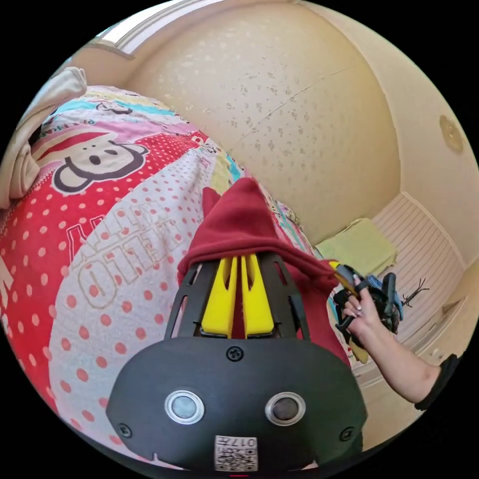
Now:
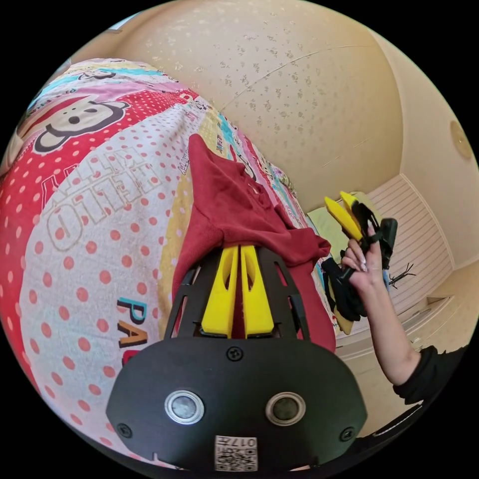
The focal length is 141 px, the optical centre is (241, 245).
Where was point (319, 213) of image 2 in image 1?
[327, 245]
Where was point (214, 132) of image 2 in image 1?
[225, 178]
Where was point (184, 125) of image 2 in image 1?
[199, 174]
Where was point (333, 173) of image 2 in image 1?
[337, 204]
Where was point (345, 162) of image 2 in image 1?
[347, 192]
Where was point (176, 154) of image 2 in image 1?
[195, 207]
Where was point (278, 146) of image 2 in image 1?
[283, 183]
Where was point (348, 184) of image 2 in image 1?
[352, 212]
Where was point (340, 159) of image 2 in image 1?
[342, 189]
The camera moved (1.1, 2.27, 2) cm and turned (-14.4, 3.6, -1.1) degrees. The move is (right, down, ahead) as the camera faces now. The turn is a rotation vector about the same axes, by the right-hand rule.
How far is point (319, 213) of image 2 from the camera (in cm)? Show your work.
In image 1: (327, 245)
Lens distortion: too large to triangulate
Depth by eye ≈ 222.7 cm
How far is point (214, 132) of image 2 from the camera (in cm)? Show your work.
In image 1: (225, 178)
Lens distortion: too large to triangulate
Depth by eye ≈ 41.1 cm
